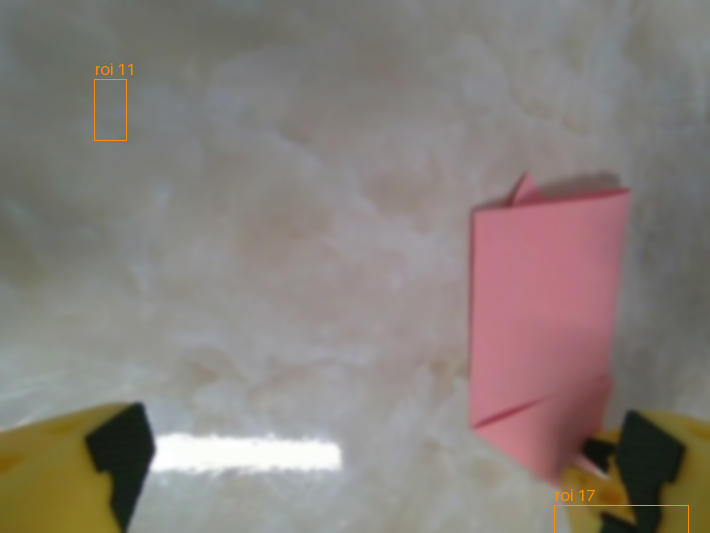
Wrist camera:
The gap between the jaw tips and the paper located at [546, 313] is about 15.7 centimeters.
